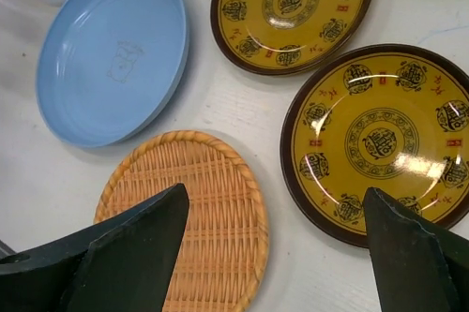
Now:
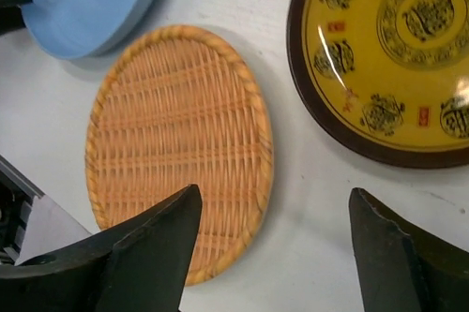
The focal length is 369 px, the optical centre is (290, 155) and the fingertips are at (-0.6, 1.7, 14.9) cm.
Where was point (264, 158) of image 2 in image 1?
[261, 239]
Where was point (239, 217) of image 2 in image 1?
[237, 286]
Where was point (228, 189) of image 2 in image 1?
[227, 263]
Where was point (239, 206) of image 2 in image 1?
[238, 277]
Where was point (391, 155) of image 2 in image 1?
[356, 238]
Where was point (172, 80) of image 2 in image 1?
[180, 171]
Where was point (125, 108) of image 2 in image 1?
[134, 191]
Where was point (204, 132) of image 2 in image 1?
[207, 215]
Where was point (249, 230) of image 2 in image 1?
[247, 297]
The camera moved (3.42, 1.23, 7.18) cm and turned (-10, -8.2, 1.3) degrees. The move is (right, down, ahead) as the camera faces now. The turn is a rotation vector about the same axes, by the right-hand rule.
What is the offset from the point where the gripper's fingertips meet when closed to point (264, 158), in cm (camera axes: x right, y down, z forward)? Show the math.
Same point in image 1: (261, 239)
Lens distortion: small
With the camera's turn undone = (261, 239) rotated by (10, 8.2, -1.3) degrees = (315, 173)
Disparity in x = 315 - 264 = 51 px
Pixels from centre = 315 - 290 = 25 px
Depth = (focal length × move right - pixels from centre × move ahead) / disparity = (369 × 3.42 - 25 × 7.18) / 51 = (1261.98 - 179.5) / 51 = 1082.48 / 51 = 21.2 cm
Right of the camera = (x - centre x) × depth / focal length = (264 - 290) × 21.2 / 369 = -1.5 cm
Down from the camera = (y - centre y) × depth / focal length = (158 - 155) × 21.2 / 369 = 0.2 cm
Offset = (right, down, depth) - fingertips = (-1.5, 0.2, 21.2) - (-0.6, 1.7, 14.9) = (-0.9, -1.5, 6.3) cm
Between the fingers? no
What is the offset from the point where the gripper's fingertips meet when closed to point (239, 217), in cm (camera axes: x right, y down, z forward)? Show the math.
Same point in image 1: (237, 286)
Lens distortion: small
With the camera's turn undone = (237, 286) rotated by (10, 8.2, -1.3) degrees = (294, 217)
Disparity in x = 294 - 239 = 55 px
Pixels from centre = 294 - 290 = 4 px
Depth = (focal length × move right - pixels from centre × move ahead) / disparity = (369 × 3.42 - 4 × 7.18) / 55 = (1261.98 - 28.72) / 55 = 1233.26 / 55 = 22.4 cm
Right of the camera = (x - centre x) × depth / focal length = (239 - 290) × 22.4 / 369 = -3.1 cm
Down from the camera = (y - centre y) × depth / focal length = (217 - 155) × 22.4 / 369 = 3.8 cm
Offset = (right, down, depth) - fingertips = (-3.1, 3.8, 22.4) - (-0.6, 1.7, 14.9) = (-2.5, 2.1, 7.5) cm
Between the fingers? no
